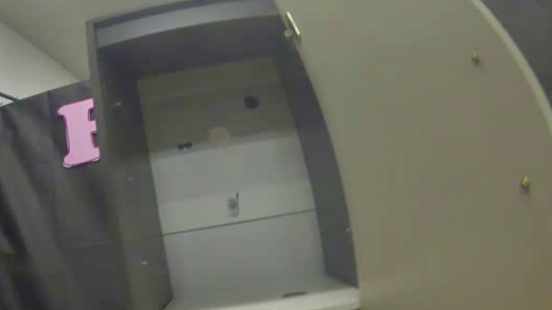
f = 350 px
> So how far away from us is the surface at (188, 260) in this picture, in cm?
~70.9 centimeters.
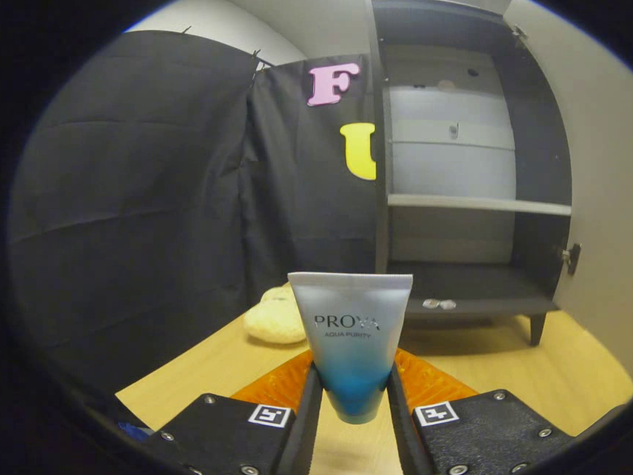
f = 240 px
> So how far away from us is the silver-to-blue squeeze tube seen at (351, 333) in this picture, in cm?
~9.3 centimeters.
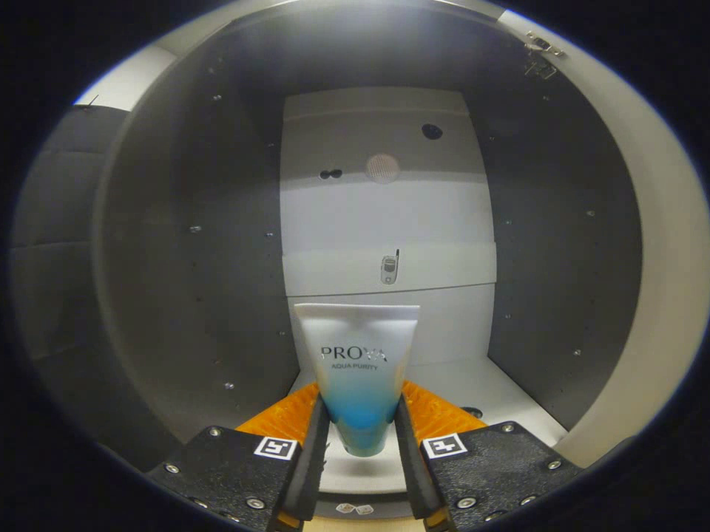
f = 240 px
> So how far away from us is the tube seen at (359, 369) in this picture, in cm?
~9.4 centimeters.
